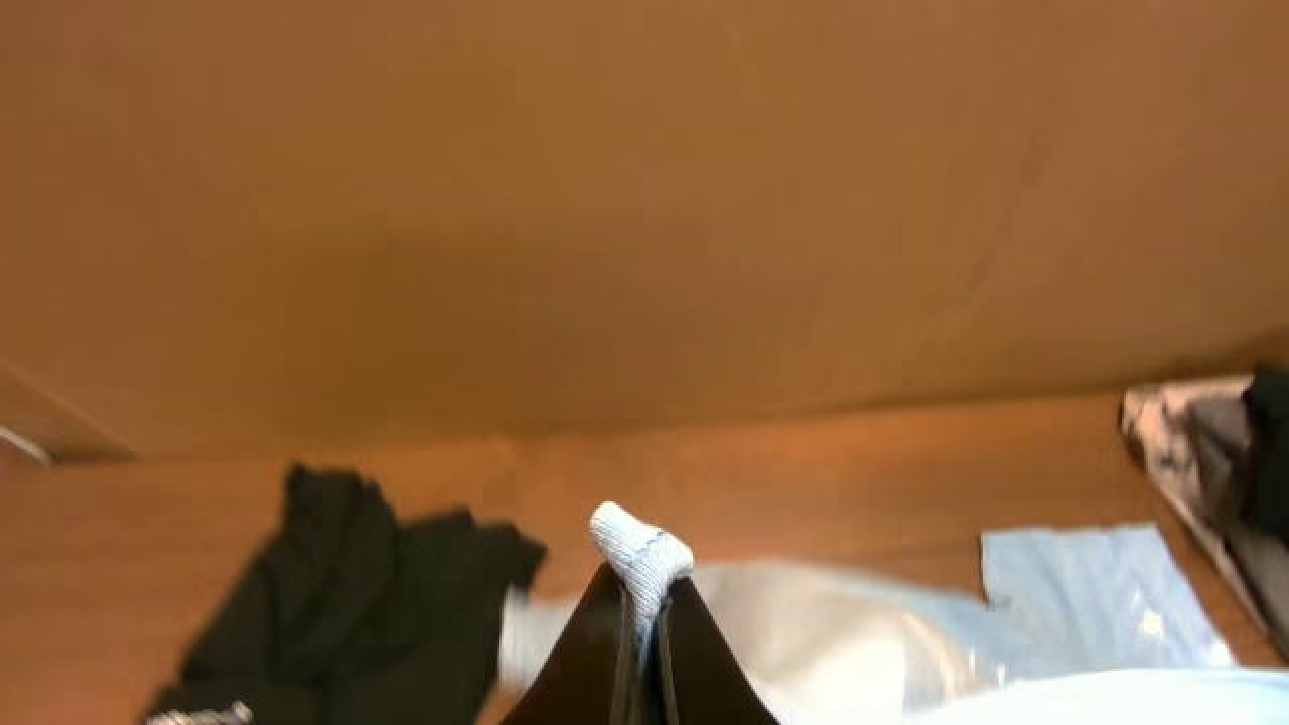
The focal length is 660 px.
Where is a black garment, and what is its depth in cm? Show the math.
Location: (351, 637)
Edges: (237, 587), (495, 674)
Size in the image = √((495 − 237)² + (674 − 587)²) = 272 px
True size ≈ 24.3 cm
Depth = focal length × true size / size in the image = 660 × 24.3 / 272 = 59.0 cm
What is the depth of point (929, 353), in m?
0.662
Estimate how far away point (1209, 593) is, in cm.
61.1
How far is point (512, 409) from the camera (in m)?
0.654
